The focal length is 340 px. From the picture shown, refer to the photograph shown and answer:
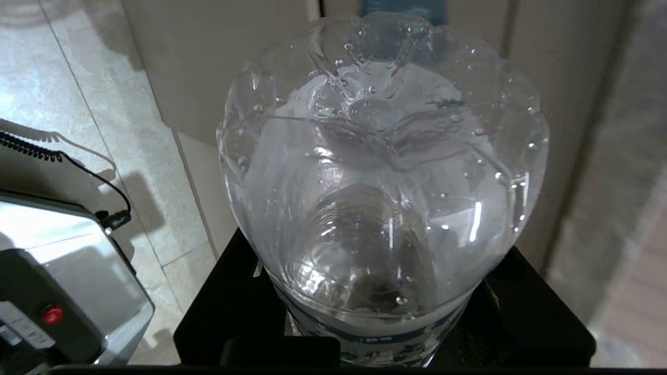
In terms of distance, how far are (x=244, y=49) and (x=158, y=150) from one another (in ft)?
1.523

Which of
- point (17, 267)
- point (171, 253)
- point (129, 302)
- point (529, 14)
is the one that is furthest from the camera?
point (171, 253)

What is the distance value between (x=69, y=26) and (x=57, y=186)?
11.90 inches

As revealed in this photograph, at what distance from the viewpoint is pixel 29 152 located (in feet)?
2.026

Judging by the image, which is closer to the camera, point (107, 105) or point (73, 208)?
point (73, 208)

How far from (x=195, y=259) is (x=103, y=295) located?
14.42 inches

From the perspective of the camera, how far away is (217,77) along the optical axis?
19.91 inches

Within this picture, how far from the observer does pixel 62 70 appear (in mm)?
614

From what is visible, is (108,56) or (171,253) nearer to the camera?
(108,56)

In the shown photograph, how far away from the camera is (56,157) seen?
2.140ft

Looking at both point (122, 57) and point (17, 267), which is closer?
point (17, 267)

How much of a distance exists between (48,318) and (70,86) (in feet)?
1.347

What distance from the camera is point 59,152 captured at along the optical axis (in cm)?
65.2

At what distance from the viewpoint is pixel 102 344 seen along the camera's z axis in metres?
0.591

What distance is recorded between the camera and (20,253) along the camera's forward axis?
479 mm

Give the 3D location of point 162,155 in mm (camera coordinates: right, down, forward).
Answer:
(-401, -84, 791)

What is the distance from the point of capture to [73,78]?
0.629 metres

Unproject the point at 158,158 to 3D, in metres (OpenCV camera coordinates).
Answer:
(-0.408, -0.079, 0.787)

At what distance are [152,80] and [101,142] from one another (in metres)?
0.166

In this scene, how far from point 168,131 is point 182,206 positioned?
0.198 meters

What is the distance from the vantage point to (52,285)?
516 mm

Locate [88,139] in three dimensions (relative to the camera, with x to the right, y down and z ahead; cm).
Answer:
(-49.4, -10.6, 67.8)

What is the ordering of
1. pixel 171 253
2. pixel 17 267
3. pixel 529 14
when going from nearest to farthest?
pixel 529 14 → pixel 17 267 → pixel 171 253
